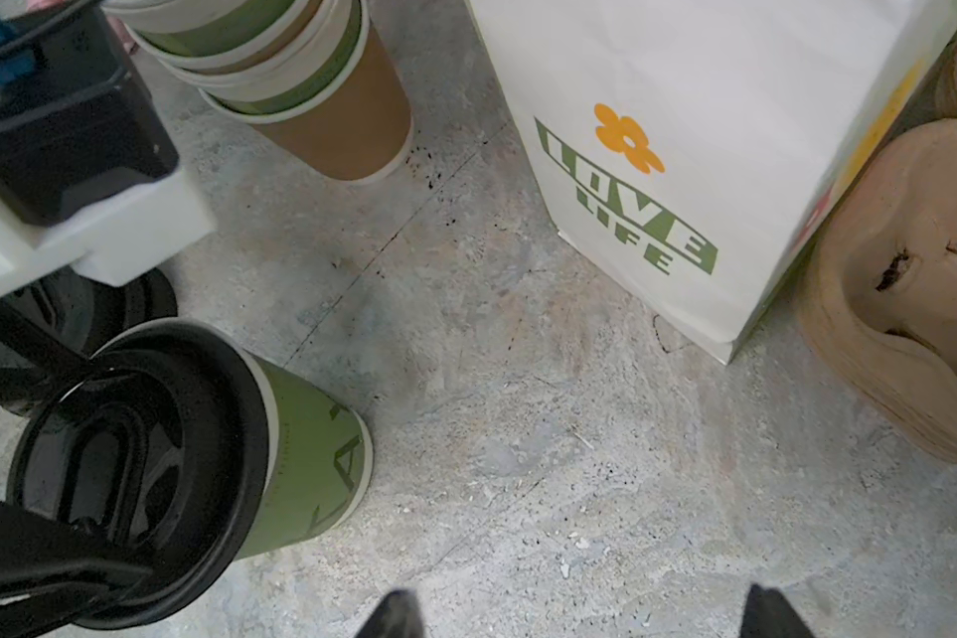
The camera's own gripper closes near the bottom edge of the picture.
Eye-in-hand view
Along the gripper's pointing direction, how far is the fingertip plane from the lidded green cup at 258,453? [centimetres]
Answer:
11.2 cm.
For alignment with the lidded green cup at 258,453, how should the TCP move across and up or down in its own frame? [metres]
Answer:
0.106 m to the left; 0.073 m down.
